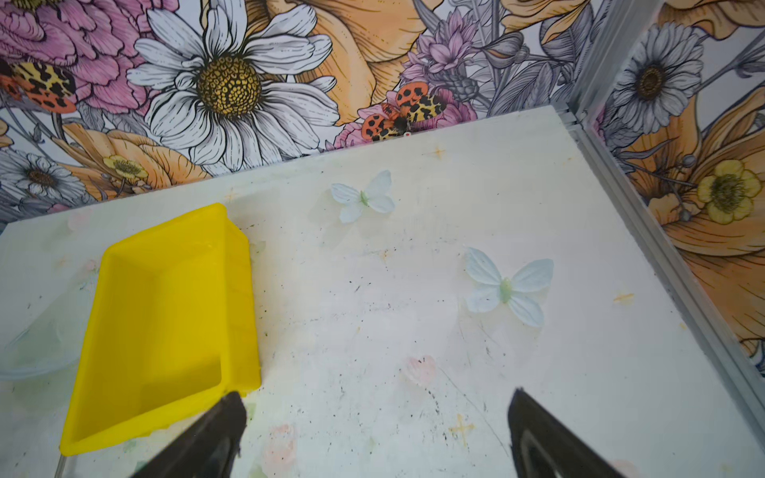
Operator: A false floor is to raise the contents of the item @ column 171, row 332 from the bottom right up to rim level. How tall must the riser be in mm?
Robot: ~71 millimeters.
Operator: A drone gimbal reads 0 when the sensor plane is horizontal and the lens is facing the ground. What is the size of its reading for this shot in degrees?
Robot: ~30 degrees.
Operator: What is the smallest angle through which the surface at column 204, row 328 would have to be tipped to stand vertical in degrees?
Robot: ~88 degrees.
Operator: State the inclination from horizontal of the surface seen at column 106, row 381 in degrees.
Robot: ~87 degrees.
